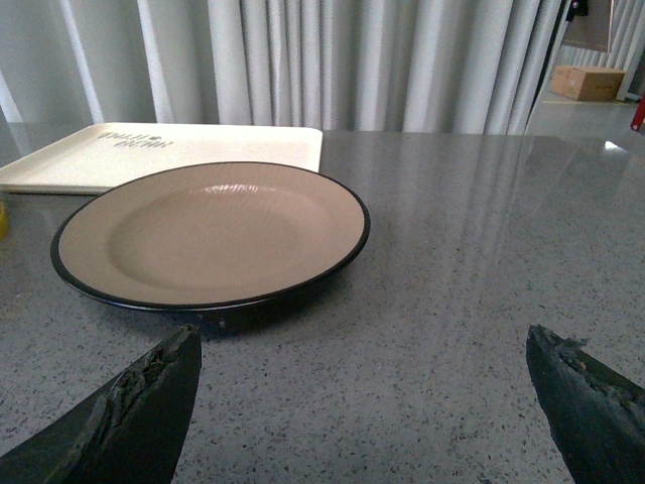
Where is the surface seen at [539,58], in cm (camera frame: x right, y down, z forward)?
(35.5, -30.8, 65.0)

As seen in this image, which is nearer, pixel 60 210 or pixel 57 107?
pixel 60 210

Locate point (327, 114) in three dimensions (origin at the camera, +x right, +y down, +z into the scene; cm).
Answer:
(0.7, -23.6, 71.3)

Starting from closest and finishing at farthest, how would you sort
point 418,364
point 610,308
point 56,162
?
point 418,364, point 610,308, point 56,162

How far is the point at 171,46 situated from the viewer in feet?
2.132

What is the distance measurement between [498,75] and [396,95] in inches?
6.80

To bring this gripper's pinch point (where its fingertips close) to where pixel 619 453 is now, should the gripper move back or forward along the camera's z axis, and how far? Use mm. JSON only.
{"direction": "back", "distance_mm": 28}

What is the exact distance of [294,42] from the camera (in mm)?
645

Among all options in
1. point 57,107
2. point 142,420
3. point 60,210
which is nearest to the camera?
point 142,420

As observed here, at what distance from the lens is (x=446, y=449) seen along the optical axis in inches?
7.67

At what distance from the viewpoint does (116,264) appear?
0.266 meters

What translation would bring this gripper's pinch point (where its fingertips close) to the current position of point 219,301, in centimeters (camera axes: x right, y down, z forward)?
(-6.3, 0.7, 11.5)

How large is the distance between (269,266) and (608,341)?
24.0 centimetres

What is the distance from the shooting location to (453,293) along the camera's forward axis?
30.5 cm

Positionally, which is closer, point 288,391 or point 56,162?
point 288,391

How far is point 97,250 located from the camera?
270 mm

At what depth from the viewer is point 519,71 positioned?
665 mm

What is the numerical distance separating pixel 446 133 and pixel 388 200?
0.333 m

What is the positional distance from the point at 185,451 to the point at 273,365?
66mm

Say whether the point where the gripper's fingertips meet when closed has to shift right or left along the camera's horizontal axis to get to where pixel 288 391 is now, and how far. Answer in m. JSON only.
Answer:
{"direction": "left", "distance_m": 0.027}

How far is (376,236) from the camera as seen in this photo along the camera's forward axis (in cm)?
38.0

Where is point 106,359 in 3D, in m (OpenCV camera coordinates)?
(-0.131, 0.068, 0.240)

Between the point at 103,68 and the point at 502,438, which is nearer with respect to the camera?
the point at 502,438

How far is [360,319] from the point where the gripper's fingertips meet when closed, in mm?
179

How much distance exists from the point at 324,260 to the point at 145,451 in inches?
7.54

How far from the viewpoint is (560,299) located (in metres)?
0.301

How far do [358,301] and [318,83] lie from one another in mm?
501
